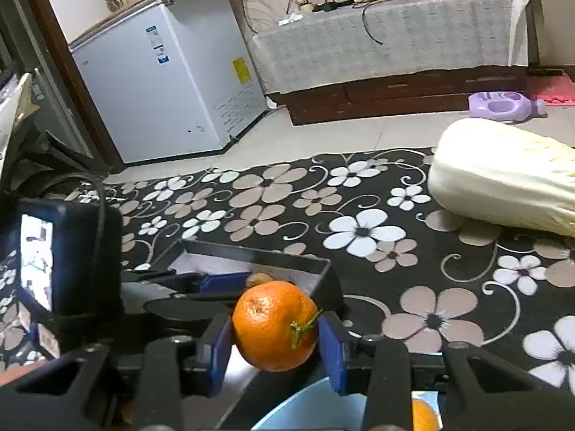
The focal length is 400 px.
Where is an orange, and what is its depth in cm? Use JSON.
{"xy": [273, 320], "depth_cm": 13.2}
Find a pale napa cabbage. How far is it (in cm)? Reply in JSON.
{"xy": [492, 171], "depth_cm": 26.8}
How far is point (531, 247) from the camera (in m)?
0.271
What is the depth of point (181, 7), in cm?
163.8
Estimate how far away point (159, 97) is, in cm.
190.5
